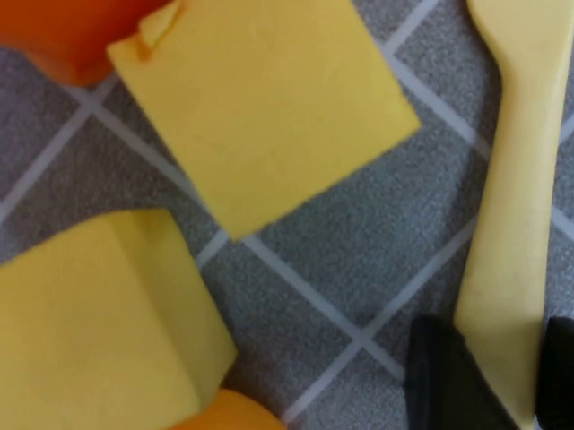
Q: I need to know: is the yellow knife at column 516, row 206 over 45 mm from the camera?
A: yes
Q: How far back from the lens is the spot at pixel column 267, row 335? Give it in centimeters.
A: Around 12.6 cm.
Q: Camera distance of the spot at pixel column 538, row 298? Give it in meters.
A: 0.107 m, roughly.
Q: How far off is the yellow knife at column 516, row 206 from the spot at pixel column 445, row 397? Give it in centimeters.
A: Approximately 4.6 cm.
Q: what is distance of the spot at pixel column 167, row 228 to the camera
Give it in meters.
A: The spot at pixel column 167, row 228 sits about 0.117 m away.
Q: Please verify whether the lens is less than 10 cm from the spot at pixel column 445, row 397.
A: yes
